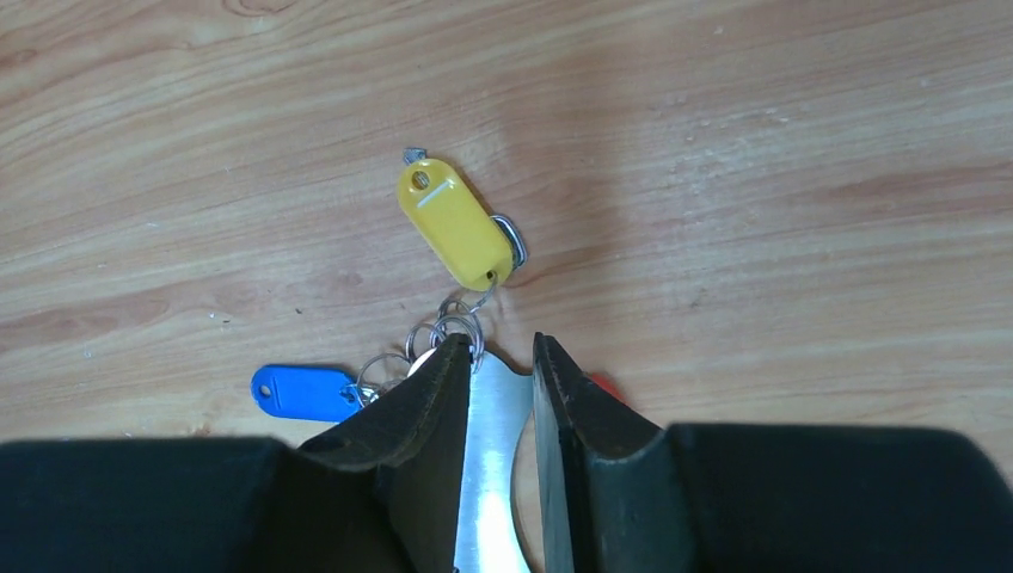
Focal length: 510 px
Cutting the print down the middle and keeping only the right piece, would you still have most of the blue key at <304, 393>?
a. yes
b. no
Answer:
b.
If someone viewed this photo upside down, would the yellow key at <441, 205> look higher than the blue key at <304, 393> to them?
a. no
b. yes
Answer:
a.
